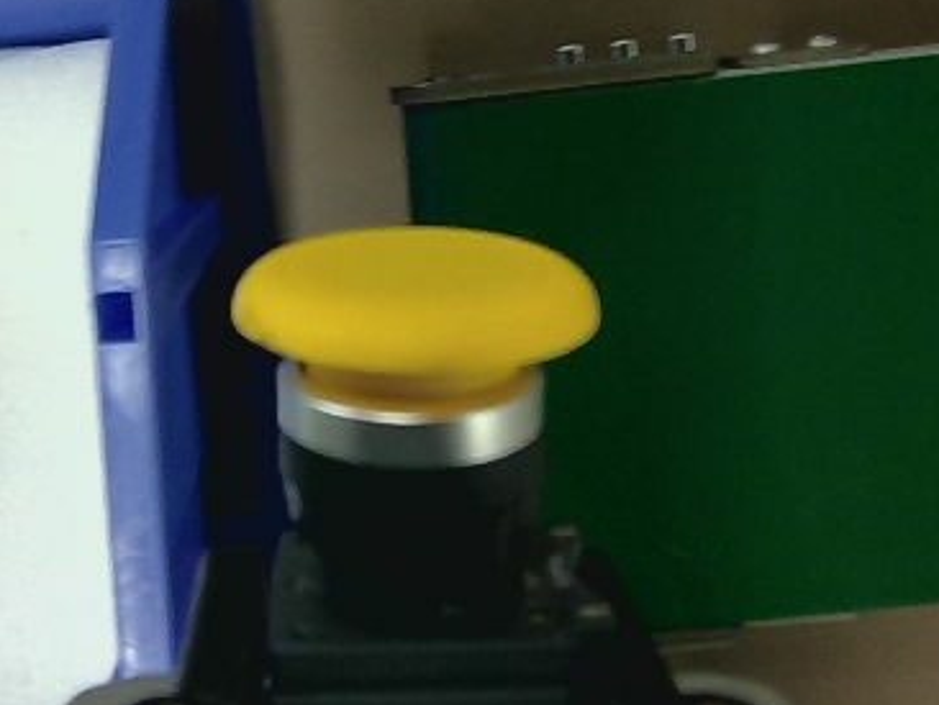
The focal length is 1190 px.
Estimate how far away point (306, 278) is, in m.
0.138
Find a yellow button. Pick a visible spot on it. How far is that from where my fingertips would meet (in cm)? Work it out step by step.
Where the fingertips would meet: at (422, 618), depth ≈ 16.0 cm
Yellow button: at (429, 308), depth ≈ 13.1 cm
Ahead = object depth − fingertip depth = 13.1 − 16.0 = -2.9 cm
Right of the fingertips ≈ -0.1 cm
Down from the fingertips ≈ -4.5 cm
Distance = √(ahead² + right² + down²) = √((-2.9)² + (-0.1)² + (-4.5)²) = 5.4 cm
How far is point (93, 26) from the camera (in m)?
0.342
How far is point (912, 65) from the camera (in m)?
0.302
